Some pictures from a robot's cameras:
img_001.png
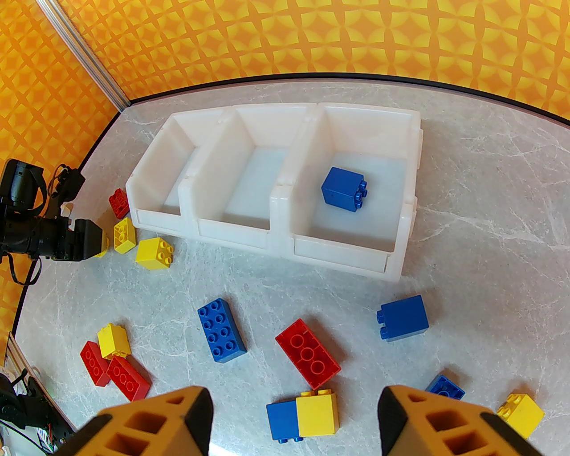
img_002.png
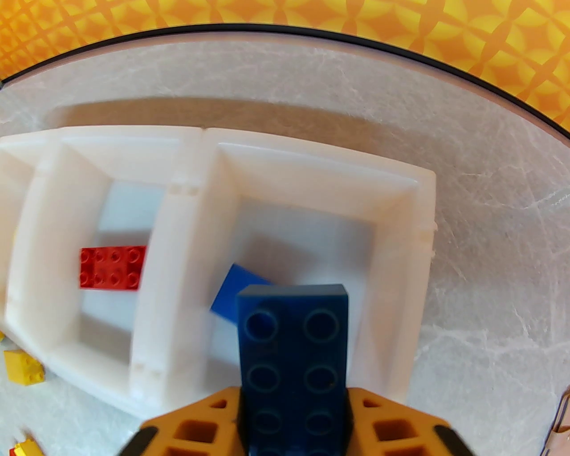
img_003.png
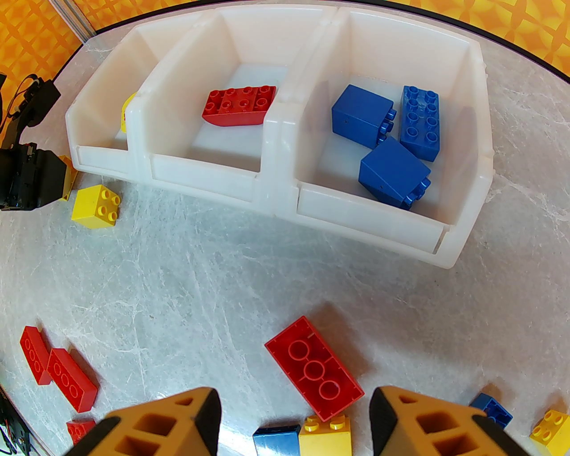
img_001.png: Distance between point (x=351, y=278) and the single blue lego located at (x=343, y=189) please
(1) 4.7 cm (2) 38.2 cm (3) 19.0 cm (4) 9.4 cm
(4)
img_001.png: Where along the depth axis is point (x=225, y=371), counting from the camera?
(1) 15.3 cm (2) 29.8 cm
(2)
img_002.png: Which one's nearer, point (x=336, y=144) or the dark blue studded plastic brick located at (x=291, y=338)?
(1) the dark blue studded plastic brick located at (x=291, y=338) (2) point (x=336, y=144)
(1)
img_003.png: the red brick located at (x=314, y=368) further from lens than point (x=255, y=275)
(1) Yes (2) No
(2)
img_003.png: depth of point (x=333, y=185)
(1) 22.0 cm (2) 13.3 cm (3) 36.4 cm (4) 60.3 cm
(1)
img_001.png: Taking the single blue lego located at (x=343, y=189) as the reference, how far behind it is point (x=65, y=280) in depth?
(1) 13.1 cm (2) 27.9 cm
(1)
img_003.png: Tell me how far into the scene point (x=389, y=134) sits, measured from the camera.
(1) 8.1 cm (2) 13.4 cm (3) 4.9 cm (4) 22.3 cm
(4)
